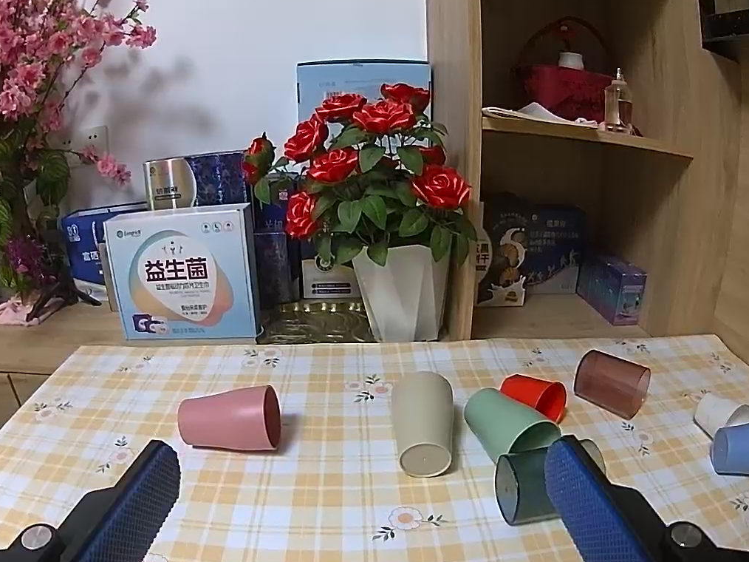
(1) If the pink cup located at (x=241, y=421) were moved slightly rightward in the frame, would it get farther from the beige cup located at (x=422, y=398) in the image?
Solution: no
(2) If I want a cropped picture showing the pink cup located at (x=241, y=421) without the teal cup located at (x=500, y=421), should I cut from the left or right side?
Solution: right
